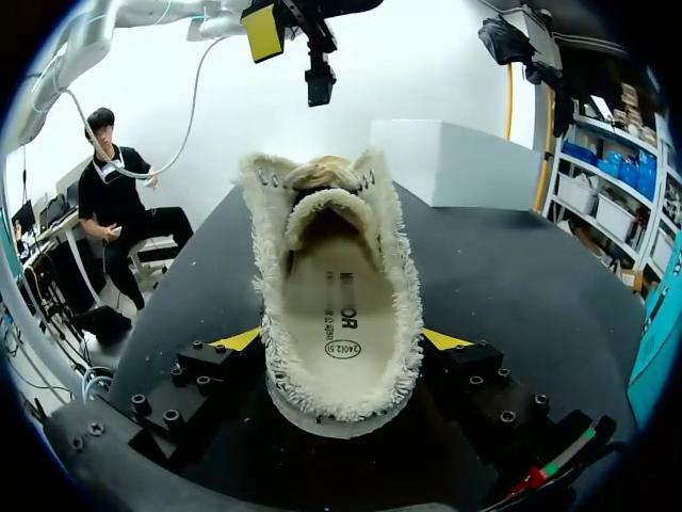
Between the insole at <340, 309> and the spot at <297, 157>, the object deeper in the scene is the spot at <297, 157>.
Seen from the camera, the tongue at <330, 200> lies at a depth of 12 cm.
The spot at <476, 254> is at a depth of 22 cm.
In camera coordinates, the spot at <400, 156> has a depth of 43 cm.
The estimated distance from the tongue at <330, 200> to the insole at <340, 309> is 6 cm.
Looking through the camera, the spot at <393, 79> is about 116 cm away.
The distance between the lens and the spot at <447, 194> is 33 cm.
